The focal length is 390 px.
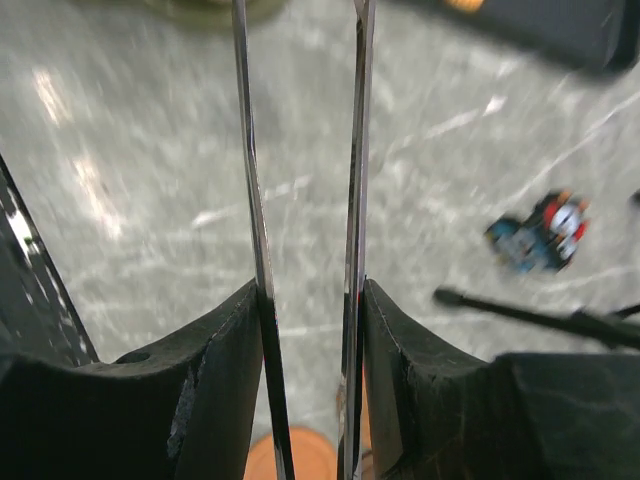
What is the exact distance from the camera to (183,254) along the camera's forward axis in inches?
12.51

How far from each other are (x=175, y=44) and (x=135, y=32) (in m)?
0.030

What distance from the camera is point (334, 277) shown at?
351mm

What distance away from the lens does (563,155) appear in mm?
416

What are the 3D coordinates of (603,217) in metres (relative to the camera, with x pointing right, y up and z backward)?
(0.305, 0.023, -0.431)

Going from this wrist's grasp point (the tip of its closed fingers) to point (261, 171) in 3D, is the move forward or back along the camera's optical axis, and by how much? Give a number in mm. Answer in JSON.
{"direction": "forward", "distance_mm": 185}

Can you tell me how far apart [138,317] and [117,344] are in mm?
26

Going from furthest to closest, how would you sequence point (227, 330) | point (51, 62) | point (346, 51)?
1. point (346, 51)
2. point (51, 62)
3. point (227, 330)

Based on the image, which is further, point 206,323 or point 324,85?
point 324,85

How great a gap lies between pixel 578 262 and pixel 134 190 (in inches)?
17.45

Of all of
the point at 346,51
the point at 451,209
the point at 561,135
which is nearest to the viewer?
the point at 346,51

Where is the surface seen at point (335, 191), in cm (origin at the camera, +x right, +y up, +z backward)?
(0.7, 4.1, -35.1)

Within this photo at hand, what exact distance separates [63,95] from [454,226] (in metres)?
0.349

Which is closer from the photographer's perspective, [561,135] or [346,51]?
[346,51]

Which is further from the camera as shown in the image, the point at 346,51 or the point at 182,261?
the point at 346,51

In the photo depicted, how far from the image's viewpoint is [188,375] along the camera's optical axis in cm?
6.5

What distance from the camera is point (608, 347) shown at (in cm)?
39.2

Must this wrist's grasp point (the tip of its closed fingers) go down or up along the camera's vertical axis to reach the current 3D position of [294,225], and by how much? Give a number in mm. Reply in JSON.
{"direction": "up", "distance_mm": 29}

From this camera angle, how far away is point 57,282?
11.58 inches

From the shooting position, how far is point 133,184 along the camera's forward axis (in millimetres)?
308

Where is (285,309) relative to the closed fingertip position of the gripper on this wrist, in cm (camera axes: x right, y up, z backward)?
(-3.1, -4.3, -19.1)

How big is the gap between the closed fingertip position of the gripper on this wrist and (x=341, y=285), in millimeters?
206

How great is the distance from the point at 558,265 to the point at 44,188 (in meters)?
0.416

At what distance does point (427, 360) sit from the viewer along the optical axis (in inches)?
2.82

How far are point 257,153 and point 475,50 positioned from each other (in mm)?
242

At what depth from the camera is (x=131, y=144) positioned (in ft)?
1.008

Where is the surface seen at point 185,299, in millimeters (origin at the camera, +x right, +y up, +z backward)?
(-115, -50, -318)
